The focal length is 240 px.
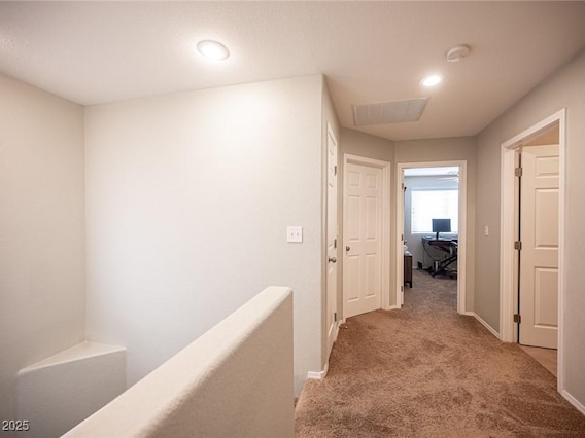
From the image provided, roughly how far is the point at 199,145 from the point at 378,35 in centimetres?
160

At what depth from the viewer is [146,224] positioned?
91.8 inches

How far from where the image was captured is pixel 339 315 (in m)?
2.91

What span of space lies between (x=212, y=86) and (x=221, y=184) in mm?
848

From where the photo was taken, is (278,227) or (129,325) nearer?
(278,227)

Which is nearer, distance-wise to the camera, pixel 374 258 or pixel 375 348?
pixel 375 348

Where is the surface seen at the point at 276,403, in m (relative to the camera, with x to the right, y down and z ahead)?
(-0.07, 0.83, 1.09)

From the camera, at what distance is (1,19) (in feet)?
4.78

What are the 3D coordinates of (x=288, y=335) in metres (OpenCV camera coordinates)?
(-0.01, 0.61, 1.26)

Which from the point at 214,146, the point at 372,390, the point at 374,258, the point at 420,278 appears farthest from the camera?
the point at 420,278

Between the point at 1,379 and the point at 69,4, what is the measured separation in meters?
2.72

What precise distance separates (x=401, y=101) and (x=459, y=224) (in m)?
2.00

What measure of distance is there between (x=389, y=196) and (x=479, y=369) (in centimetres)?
213

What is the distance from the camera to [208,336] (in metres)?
0.79

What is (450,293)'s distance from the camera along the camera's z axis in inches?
160

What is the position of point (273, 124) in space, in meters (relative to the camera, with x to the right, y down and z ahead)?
(-0.15, -0.77, 1.99)

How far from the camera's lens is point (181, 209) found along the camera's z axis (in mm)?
2234

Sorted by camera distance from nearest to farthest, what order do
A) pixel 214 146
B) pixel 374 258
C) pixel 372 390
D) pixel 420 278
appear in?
pixel 372 390 < pixel 214 146 < pixel 374 258 < pixel 420 278

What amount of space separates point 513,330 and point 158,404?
3277 mm

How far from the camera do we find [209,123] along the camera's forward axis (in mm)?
2146

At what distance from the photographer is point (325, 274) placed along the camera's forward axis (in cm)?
203

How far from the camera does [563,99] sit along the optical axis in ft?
5.46

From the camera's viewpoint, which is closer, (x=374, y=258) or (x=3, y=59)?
(x=3, y=59)
